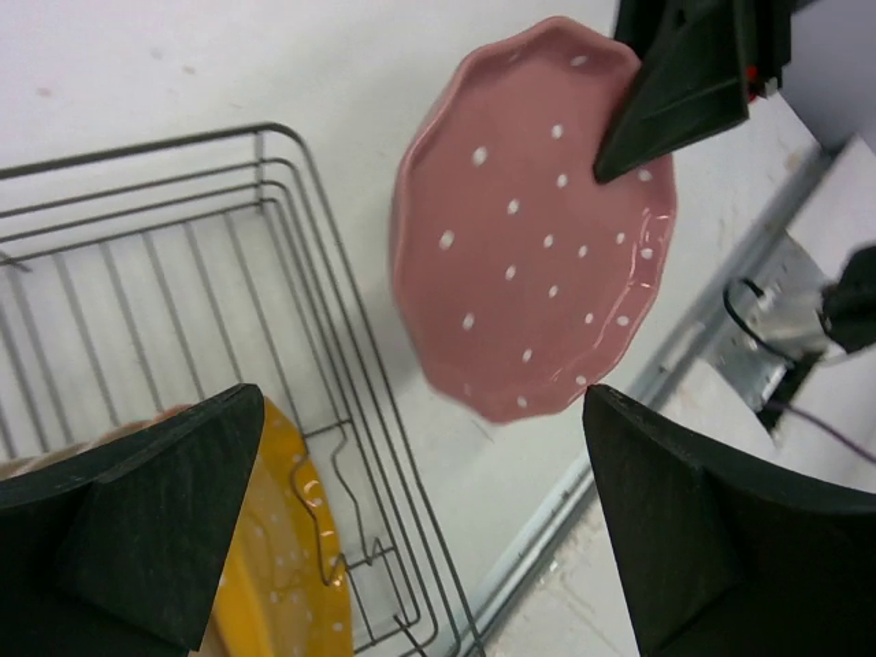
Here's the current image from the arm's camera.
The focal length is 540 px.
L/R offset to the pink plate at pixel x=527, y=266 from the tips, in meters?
The lateral shift required before the jaws line up with the pink plate at pixel x=527, y=266 is 0.050 meters right.

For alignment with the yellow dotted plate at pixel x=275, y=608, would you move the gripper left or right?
To bring the tool in line with the yellow dotted plate at pixel x=275, y=608, nudge it left.

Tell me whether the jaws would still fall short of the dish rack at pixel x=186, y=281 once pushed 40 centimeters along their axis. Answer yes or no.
No.

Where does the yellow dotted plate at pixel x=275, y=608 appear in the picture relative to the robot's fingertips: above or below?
In the picture, the yellow dotted plate at pixel x=275, y=608 is below the robot's fingertips.

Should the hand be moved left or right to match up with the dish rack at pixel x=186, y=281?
In this image, the dish rack at pixel x=186, y=281 sits on the gripper's left.

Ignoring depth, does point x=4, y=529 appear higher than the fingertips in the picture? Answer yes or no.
No.

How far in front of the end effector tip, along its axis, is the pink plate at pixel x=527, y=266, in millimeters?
Looking down the gripper's axis, the fingertips are behind the pink plate at pixel x=527, y=266 by 121 millimeters.

